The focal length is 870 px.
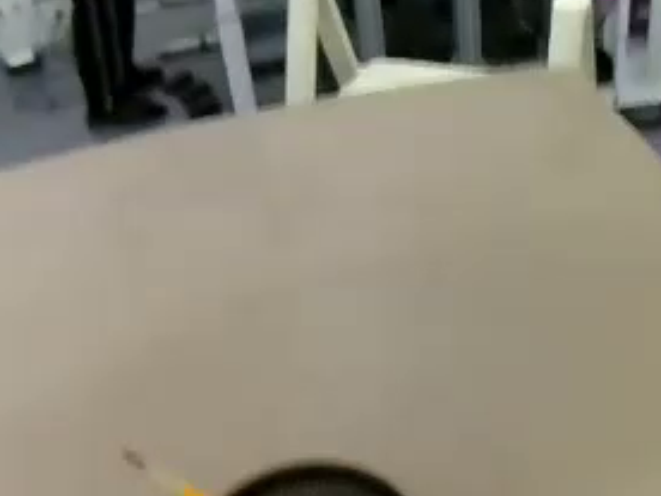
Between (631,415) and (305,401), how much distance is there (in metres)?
0.18

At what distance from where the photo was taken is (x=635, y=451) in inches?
16.56

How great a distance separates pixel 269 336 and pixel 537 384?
0.543 feet

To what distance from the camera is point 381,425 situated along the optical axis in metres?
0.46

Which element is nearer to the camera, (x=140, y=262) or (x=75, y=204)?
(x=140, y=262)

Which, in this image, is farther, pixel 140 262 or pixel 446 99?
pixel 446 99

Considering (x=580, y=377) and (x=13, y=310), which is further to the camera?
(x=13, y=310)

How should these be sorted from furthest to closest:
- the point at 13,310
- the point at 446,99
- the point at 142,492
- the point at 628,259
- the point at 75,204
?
the point at 446,99 > the point at 75,204 > the point at 13,310 > the point at 628,259 > the point at 142,492

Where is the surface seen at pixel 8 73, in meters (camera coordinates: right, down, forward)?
(-1.358, -0.757, 3.463)

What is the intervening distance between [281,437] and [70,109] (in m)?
2.83

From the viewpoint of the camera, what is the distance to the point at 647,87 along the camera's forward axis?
8.580ft

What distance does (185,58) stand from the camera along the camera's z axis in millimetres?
3121

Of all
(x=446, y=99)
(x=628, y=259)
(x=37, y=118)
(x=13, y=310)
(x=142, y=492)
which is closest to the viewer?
(x=142, y=492)

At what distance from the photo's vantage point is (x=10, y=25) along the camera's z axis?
3.44 meters

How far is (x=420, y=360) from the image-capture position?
1.630 feet

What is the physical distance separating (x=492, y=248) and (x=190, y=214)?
22.9 centimetres

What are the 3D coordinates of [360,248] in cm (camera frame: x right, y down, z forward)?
(2.0, 0.0, 59.2)

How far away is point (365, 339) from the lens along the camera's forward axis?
518 mm

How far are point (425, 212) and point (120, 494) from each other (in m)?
0.29

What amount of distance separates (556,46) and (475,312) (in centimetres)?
63.6

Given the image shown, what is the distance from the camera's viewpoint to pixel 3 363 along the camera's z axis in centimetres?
54.6

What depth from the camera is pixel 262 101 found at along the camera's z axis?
2746 mm

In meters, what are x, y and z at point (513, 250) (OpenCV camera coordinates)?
(0.121, 0.000, 0.568)
